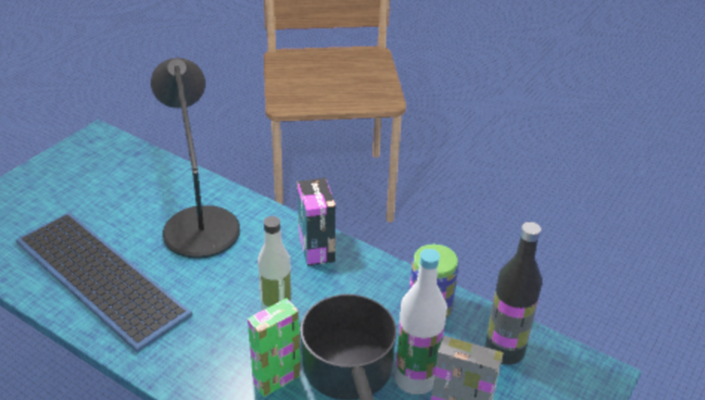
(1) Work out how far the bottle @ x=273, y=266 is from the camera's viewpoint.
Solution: around 1.45 m
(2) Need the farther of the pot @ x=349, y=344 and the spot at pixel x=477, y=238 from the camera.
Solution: the spot at pixel x=477, y=238
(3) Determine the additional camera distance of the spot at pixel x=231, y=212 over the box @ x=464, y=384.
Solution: around 0.48 m
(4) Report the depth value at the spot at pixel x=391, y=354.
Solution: around 1.40 m
